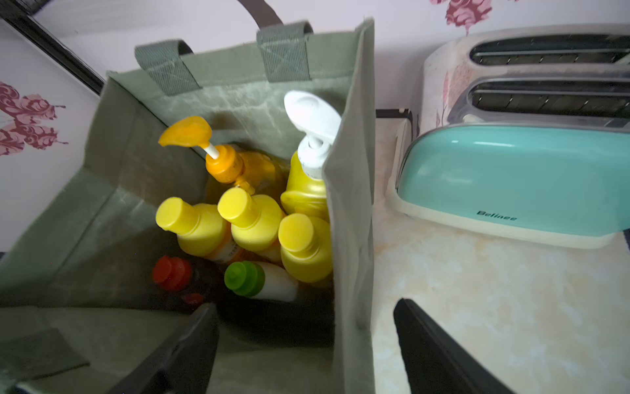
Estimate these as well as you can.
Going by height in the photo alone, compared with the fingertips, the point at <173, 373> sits lower.
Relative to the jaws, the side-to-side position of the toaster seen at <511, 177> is 0.215 m right.
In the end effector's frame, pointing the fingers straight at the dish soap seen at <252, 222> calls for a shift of 0.052 m left and 0.028 m down.
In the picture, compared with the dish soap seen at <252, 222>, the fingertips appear lower.
